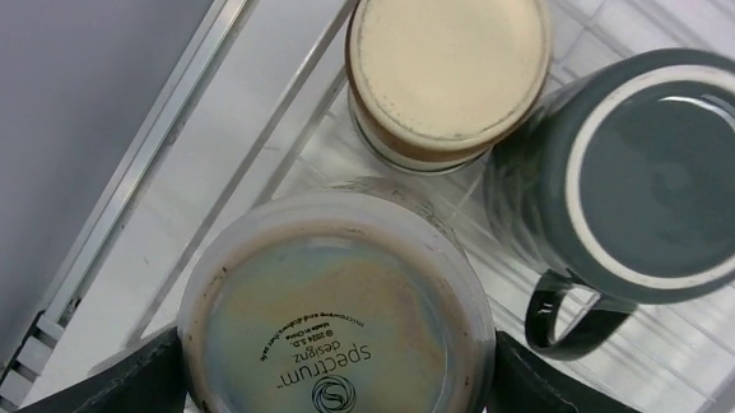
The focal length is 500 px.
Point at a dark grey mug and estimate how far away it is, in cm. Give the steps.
Pixel: (624, 191)
Opposite edges: (580, 81), (689, 298)
Size in the image = sqrt((689 - 580)^2 + (298 - 81)^2) = 243 px
Physical size: about 8.1 cm
Depth = focal length * physical size / size in the image = 500 * 8.1 / 243 = 16.7 cm
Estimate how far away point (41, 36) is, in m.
0.212
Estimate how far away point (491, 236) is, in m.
0.296
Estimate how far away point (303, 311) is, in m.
0.127
